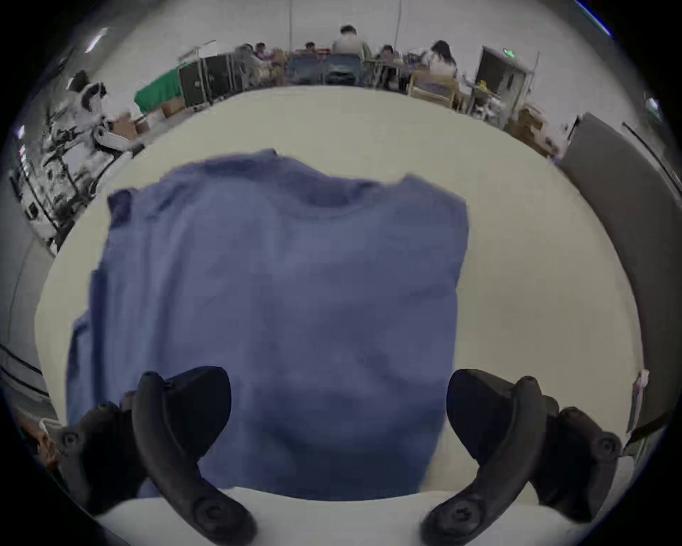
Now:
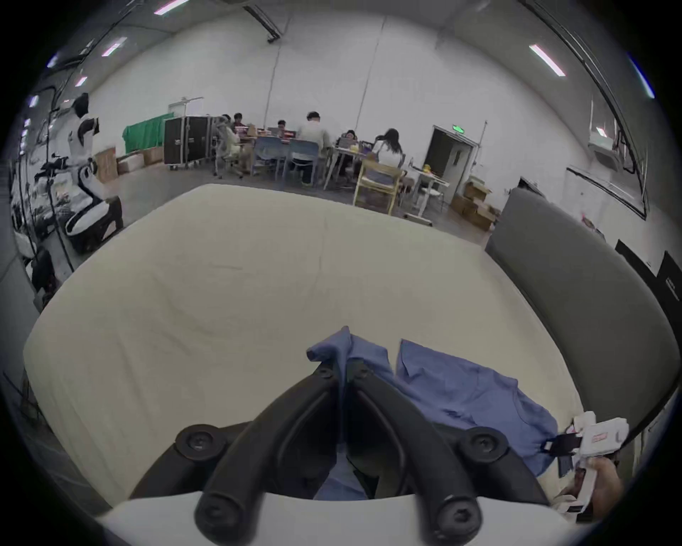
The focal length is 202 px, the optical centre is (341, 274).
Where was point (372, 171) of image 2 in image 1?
[424, 81]
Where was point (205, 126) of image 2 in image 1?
[224, 64]
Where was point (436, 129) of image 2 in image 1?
[485, 50]
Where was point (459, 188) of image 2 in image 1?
[513, 115]
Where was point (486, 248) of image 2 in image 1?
[560, 168]
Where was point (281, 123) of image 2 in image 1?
[310, 45]
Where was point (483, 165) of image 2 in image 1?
[538, 95]
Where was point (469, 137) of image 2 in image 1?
[522, 63]
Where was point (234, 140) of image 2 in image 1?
[261, 65]
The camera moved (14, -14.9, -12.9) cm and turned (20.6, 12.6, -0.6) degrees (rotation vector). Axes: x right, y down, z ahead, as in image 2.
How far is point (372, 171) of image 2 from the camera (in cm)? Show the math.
Same point in image 1: (424, 81)
Lens distortion: too large to triangulate
Depth by eye: about 248.1 cm
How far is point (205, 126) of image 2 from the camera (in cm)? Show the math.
Same point in image 1: (224, 64)
Lens distortion: too large to triangulate
Depth by eye: about 337.6 cm
